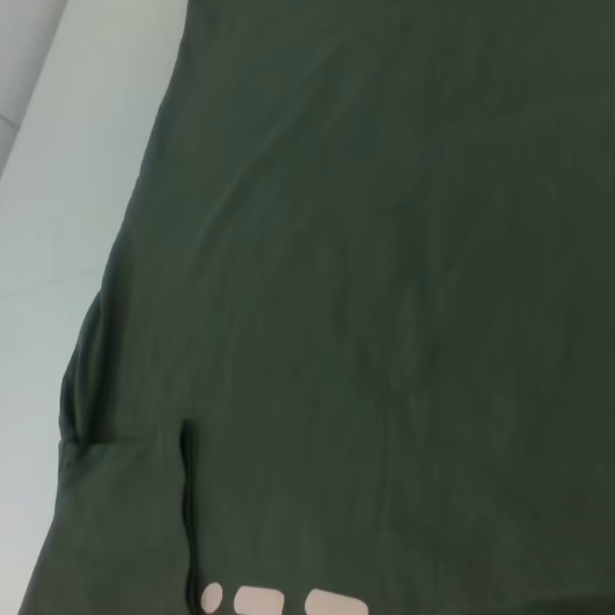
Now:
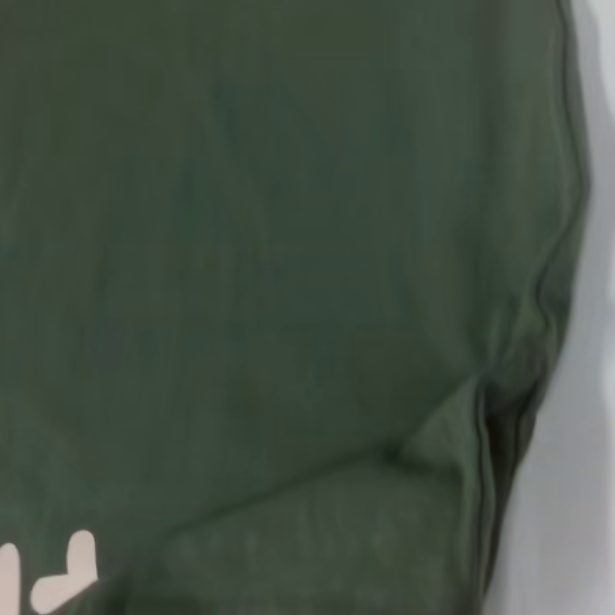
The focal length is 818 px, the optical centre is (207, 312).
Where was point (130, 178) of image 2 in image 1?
[602, 249]
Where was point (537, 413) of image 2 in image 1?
out of view
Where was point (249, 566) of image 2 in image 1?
out of view
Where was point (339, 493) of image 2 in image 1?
out of view
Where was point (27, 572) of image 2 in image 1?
out of view
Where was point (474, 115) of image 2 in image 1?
out of view
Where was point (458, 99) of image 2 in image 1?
out of view
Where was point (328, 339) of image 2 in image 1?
out of view
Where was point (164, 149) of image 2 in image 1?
out of view
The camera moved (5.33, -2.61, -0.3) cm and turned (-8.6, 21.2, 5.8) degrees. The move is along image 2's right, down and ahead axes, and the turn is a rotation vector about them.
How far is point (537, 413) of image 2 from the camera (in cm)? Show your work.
In image 1: out of view, so can't triangulate
Depth by eye ≈ 23.8 cm
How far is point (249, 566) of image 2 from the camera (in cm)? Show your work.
In image 1: out of view, so can't triangulate
Depth by eye ≈ 26.8 cm
